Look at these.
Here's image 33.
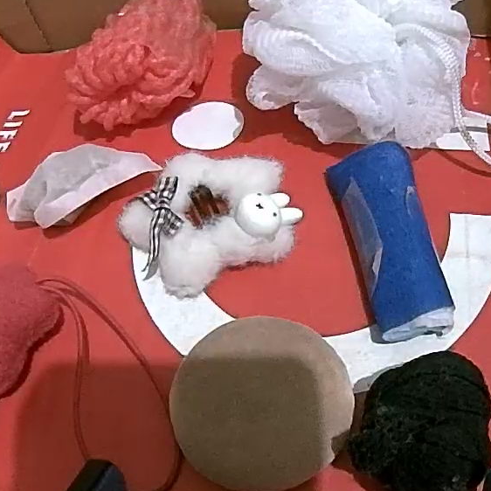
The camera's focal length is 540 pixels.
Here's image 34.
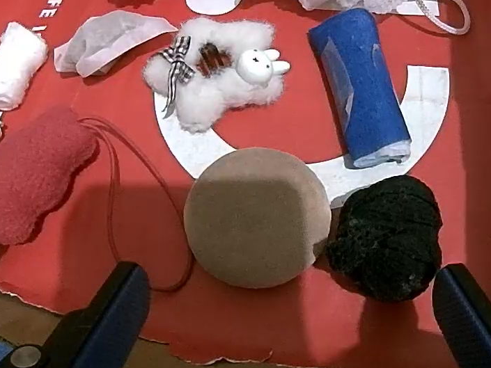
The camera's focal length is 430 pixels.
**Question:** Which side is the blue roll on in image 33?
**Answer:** Right.

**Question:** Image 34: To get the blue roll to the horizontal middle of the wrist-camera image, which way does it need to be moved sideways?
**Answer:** Left.

